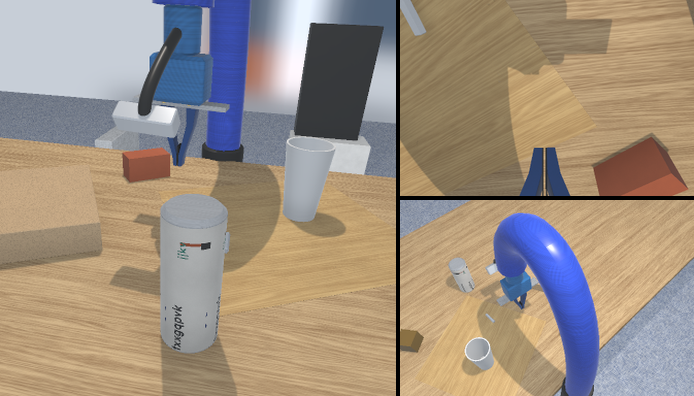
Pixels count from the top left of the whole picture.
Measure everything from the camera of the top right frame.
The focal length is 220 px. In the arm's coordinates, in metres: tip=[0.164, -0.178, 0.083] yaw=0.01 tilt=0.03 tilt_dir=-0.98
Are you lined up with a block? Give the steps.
Block: pixel (638, 178)
Spot straight below the gripper: (543, 82)
Offset right in the image ≈ 0.092 m
Offset up in the image ≈ -0.090 m
Image right, in the arm's axes = (cos(yaw), sin(yaw)) = (cos(0.01), sin(0.01)) = (1.000, 0.010)
Image up, in the arm's axes = (-sin(yaw), cos(yaw)) = (-0.010, 1.000)
Move = offset right · image right + offset up · image up = 0.092 · (1.000, 0.010) + (-0.090) · (-0.010, 1.000) = (0.093, -0.089) m
Goal = tip + move = (0.164, -0.178) + (0.093, -0.089) = (0.257, -0.267) m
Length of the move = √(0.093² + (-0.089)²) = 0.129 m
Lined up (within 0.02 m)? 0.129 ≥ 0.02, so no
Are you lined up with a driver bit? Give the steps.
Driver bit: pixel (403, 1)
Spot straight below the gripper: (543, 82)
Offset right in the image ≈ -0.087 m
Offset up in the image ≈ 0.069 m
Image right, in the arm's axes = (cos(yaw), sin(yaw)) = (cos(0.01), sin(0.01)) = (1.000, 0.010)
Image up, in the arm's axes = (-sin(yaw), cos(yaw)) = (-0.010, 1.000)
Move = offset right · image right + offset up · image up = -0.087 · (1.000, 0.010) + 0.069 · (-0.010, 1.000) = (-0.088, 0.068) m
Goal = tip + move = (0.164, -0.178) + (-0.088, 0.068) = (0.076, -0.110) m
Length of the move = √((-0.088)² + 0.068²) = 0.111 m
Lined up (within 0.02 m)? 0.111 ≥ 0.02, so no
